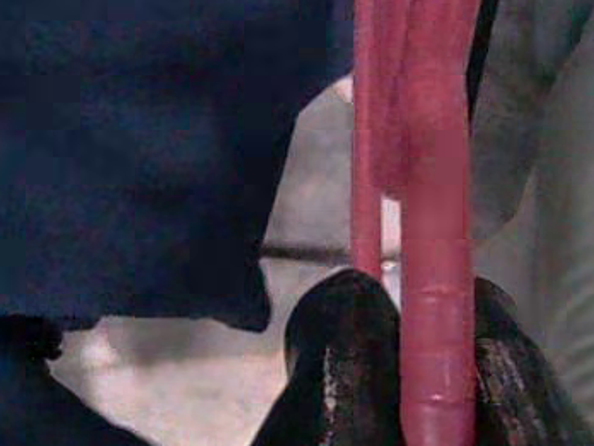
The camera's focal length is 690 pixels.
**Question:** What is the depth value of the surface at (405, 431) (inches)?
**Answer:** Its depth is about 2.5 in.

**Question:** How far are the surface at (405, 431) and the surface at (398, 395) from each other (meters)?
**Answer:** Straight line: 0.004 m.

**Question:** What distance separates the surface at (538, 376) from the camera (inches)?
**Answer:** I'd say 2.6 in.

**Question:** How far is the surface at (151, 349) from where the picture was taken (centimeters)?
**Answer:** 78.0 cm.

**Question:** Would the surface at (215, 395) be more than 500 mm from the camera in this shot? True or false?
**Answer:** true

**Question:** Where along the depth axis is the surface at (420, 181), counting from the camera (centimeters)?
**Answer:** About 6.5 cm from the camera.

